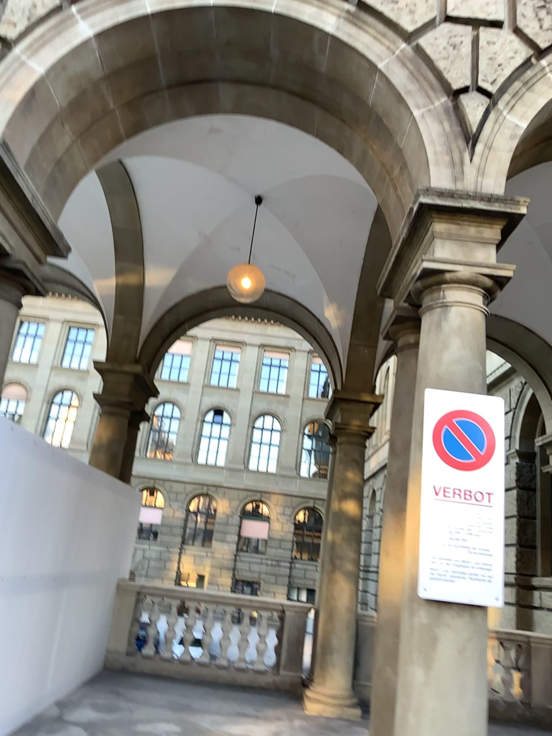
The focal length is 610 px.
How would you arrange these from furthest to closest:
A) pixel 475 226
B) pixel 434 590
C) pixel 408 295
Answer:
pixel 408 295 → pixel 475 226 → pixel 434 590

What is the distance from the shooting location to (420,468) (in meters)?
3.10

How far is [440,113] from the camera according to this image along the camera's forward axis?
12.1 ft

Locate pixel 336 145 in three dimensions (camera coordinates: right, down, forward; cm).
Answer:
(47, -174, 479)

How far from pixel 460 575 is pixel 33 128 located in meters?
3.62

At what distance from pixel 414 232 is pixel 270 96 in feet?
5.80

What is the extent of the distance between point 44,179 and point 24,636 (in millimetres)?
3264

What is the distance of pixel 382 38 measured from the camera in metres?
3.81

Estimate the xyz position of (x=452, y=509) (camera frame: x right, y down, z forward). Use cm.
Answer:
(85, 68, 299)

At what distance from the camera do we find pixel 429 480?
3050 millimetres

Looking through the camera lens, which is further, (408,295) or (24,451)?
(24,451)

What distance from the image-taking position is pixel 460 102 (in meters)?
3.68

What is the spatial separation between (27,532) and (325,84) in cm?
385

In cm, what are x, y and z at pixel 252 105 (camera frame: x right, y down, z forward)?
(-18, -207, 481)

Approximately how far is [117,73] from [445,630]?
13.3 ft

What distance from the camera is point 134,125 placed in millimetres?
4821

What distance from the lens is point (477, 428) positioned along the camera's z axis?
3059 millimetres

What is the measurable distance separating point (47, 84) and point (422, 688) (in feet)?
13.2

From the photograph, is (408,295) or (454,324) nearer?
(454,324)

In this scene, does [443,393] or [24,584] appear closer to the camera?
[443,393]

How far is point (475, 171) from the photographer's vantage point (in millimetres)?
3541

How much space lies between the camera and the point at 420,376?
11.6 ft

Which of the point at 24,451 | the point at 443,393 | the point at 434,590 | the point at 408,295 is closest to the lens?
the point at 434,590
